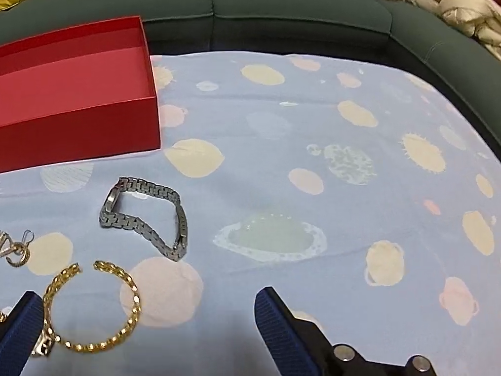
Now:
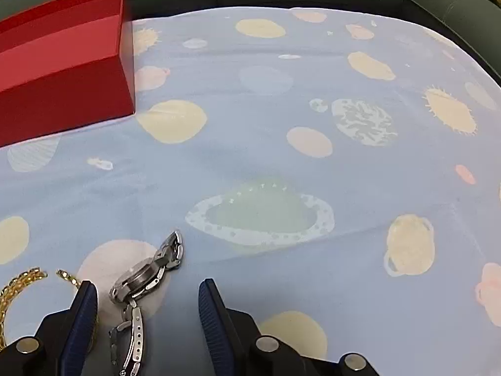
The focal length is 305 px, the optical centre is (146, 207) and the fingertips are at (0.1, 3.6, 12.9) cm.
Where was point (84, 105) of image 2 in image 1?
[114, 137]
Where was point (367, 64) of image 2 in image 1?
[354, 112]
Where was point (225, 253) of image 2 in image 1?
[245, 266]
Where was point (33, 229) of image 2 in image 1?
[76, 245]
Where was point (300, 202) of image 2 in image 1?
[301, 229]
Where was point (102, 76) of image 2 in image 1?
[134, 113]
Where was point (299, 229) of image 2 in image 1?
[300, 250]
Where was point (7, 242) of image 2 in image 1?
[49, 256]
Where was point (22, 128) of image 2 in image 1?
[52, 152]
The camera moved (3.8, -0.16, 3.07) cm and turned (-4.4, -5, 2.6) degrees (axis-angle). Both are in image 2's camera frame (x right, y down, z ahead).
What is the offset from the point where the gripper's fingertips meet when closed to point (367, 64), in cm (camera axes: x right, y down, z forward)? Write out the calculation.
Same point in image 1: (354, 112)
Lens distortion: too large to triangulate
Estimated depth ≈ 19.8 cm
Right of the camera ≈ 19.9 cm
Down from the camera ≈ -12.9 cm
From the fingertips = (right, down, depth) - fingertips = (19.9, -12.9, 19.8) - (0.1, 3.6, 12.9) = (19.8, -16.5, 6.9) cm
Between the fingers? no
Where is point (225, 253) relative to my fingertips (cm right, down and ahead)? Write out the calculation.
Same point in image 1: (245, 266)
Lens distortion: too large to triangulate
Estimated depth ≈ 13.7 cm
Right of the camera ≈ 3.7 cm
Down from the camera ≈ 2.1 cm
From the fingertips = (right, down, depth) - fingertips = (3.7, 2.1, 13.7) - (0.1, 3.6, 12.9) = (3.6, -1.5, 0.8) cm
Between the fingers? maybe
